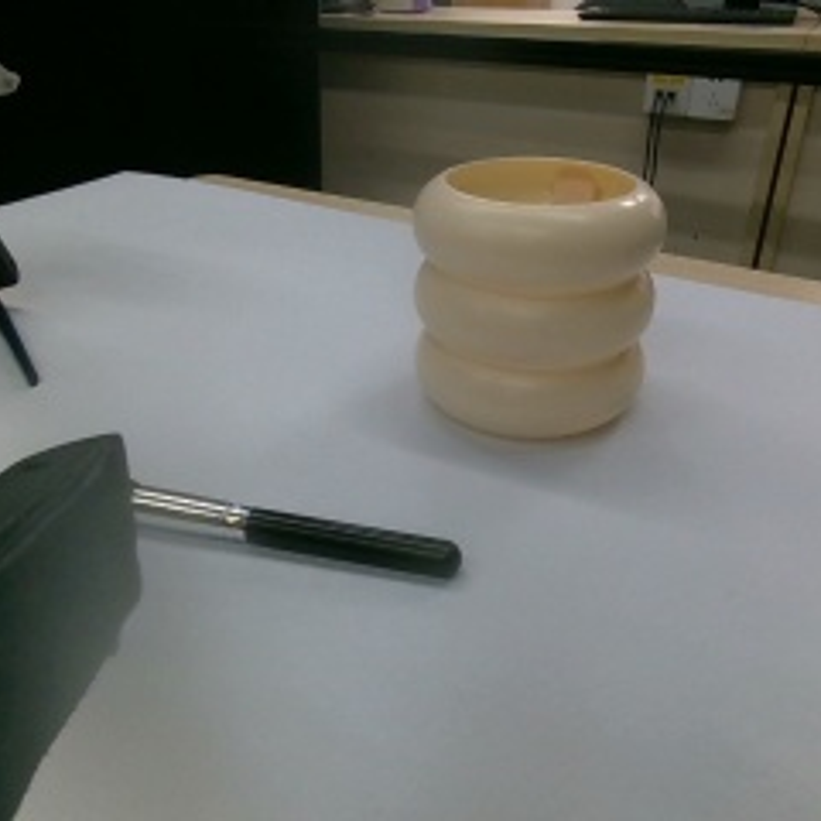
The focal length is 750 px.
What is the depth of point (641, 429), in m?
0.323
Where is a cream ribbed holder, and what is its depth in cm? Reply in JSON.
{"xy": [538, 227], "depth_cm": 26.6}
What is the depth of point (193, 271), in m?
0.487
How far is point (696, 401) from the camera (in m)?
0.344
